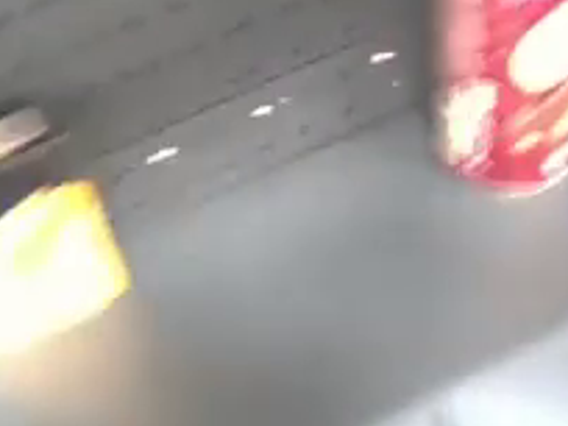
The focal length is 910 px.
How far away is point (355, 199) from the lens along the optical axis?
456mm

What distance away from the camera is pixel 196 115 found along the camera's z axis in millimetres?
424

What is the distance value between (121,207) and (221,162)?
2.14 inches

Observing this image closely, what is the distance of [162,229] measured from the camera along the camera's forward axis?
450 mm

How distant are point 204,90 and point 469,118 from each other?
0.398 feet

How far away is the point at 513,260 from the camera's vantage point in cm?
42.5

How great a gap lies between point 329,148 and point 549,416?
0.176 m

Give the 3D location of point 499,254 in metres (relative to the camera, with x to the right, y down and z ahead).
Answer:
(0.098, 0.019, 0.428)

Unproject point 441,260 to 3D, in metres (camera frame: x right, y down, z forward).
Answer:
(0.071, 0.022, 0.428)

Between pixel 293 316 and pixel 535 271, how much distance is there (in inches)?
4.36

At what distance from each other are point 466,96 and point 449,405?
0.137 metres

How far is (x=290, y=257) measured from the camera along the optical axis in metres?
0.435

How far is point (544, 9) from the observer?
0.372m

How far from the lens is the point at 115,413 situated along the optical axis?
1.263 ft

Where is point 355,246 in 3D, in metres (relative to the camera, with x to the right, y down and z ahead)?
(0.032, 0.016, 0.438)

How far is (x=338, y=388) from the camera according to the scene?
388mm

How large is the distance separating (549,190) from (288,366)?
15.7cm

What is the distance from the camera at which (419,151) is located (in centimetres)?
47.4
